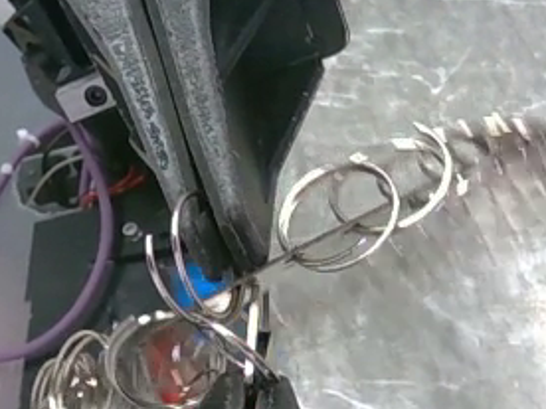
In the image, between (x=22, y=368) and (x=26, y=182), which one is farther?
(x=26, y=182)

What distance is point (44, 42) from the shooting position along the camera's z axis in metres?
0.43

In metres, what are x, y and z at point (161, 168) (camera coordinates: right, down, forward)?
(-0.020, -0.006, 0.139)

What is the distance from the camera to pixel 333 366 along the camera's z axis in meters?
0.42

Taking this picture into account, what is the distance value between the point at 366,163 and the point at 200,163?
353 millimetres

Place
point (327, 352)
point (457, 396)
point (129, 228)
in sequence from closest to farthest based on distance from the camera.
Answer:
point (457, 396) < point (327, 352) < point (129, 228)

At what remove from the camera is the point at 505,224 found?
451 millimetres

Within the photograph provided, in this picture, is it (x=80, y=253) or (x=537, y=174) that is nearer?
(x=537, y=174)

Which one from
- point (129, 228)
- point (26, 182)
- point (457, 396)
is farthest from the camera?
point (26, 182)

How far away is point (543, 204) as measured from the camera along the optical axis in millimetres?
452

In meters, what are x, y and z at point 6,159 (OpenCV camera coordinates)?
(-0.202, -0.034, 0.599)

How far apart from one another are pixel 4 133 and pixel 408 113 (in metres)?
0.31

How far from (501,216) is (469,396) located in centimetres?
11.5

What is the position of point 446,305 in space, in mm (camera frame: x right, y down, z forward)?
(96, 56, 429)

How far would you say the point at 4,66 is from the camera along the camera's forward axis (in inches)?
26.41

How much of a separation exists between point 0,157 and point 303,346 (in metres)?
0.30

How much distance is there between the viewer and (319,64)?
195mm

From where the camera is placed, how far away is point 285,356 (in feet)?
1.43

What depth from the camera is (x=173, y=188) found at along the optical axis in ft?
0.45

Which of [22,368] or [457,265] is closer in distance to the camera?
[457,265]

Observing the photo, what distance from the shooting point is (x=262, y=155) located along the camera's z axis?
16.2cm

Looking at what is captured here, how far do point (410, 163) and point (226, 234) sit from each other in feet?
1.22

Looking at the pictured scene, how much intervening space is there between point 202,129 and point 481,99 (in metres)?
0.41
